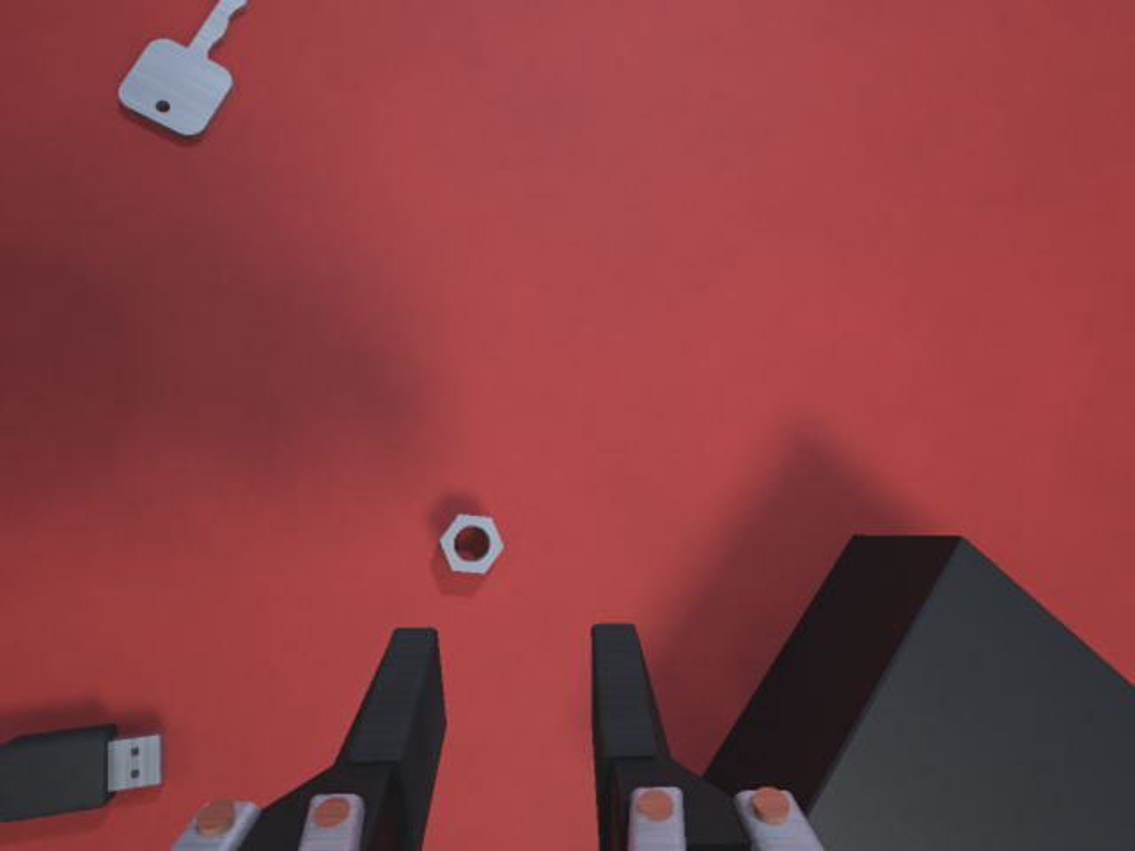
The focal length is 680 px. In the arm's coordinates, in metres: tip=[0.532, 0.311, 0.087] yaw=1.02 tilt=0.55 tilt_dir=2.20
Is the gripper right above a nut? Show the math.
Nut: pixel (486, 555)
Where the gripper would land: (478, 625)
Gap right in the image ≈ 0.001 m
Gap up in the image ≈ 0.021 m
Image right, in the arm's axes = (cos(yaw), sin(yaw)) = (cos(1.02), sin(1.02)) = (0.523, 0.852)
Image up, in the arm's axes = (-sin(yaw), cos(yaw)) = (-0.852, 0.523)
Move = gap right × image right + gap up × image up = 0.001 × (0.523, 0.852) + 0.021 × (-0.852, 0.523) = (-0.017, 0.012) m
Target = tip + move = (0.532, 0.311) + (-0.017, 0.012) = (0.515, 0.323) m
Length of the move = √((-0.017)² + 0.012²) = 0.021 m
Lined up (within 0.02 m)? 0.021 ≥ 0.02, so no
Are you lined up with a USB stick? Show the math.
USB stick: pixel (75, 770)
Where the gripper would land: (478, 625)
Gap right in the image ≈ -0.100 m
Gap up in the image ≈ -0.027 m
Image right, in the arm's axes = (cos(yaw), sin(yaw)) = (cos(1.02), sin(1.02)) = (0.523, 0.852)
Image up, in the arm's axes = (-sin(yaw), cos(yaw)) = (-0.852, 0.523)
Move = gap right × image right + gap up × image up = -0.100 × (0.523, 0.852) + (-0.027) × (-0.852, 0.523) = (-0.029, -0.099) m
Target = tip + move = (0.532, 0.311) + (-0.029, -0.099) = (0.503, 0.212) m
Length of the move = √((-0.029)² + (-0.099)²) = 0.103 m
Lined up (within 0.02 m)? 0.103 ≥ 0.02, so no
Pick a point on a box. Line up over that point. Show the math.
Box: pixel (939, 713)
Where the gripper would land: (478, 625)
Gap right in the image ≈ 0.114 m
Gap up in the image ≈ -0.021 m
Image right, in the arm's axes = (cos(yaw), sin(yaw)) = (cos(1.02), sin(1.02)) = (0.523, 0.852)
Image up, in the arm's axes = (-sin(yaw), cos(yaw)) = (-0.852, 0.523)
Move = gap right × image right + gap up × image up = 0.114 × (0.523, 0.852) + (-0.021) × (-0.852, 0.523) = (0.078, 0.086) m
Target = tip + move = (0.532, 0.311) + (0.078, 0.086) = (0.610, 0.397) m
Length of the move = √(0.078² + 0.086²) = 0.116 m
Lined up before moving (within 0.02 m)? 0.116 ≥ 0.02, so no
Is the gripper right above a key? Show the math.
Key: pixel (183, 78)
Where the gripper would land: (478, 625)
Gap right in the image ≈ -0.087 m
Gap up in the image ≈ 0.163 m
Image right, in the arm's axes = (cos(yaw), sin(yaw)) = (cos(1.02), sin(1.02)) = (0.523, 0.852)
Image up, in the arm's axes = (-sin(yaw), cos(yaw)) = (-0.852, 0.523)
Move = gap right × image right + gap up × image up = -0.087 × (0.523, 0.852) + 0.163 × (-0.852, 0.523) = (-0.184, 0.011) m
Target = tip + move = (0.532, 0.311) + (-0.184, 0.011) = (0.348, 0.322) m
Length of the move = √((-0.184)² + 0.011²) = 0.184 m
Lined up (within 0.02 m)? 0.184 ≥ 0.02, so no
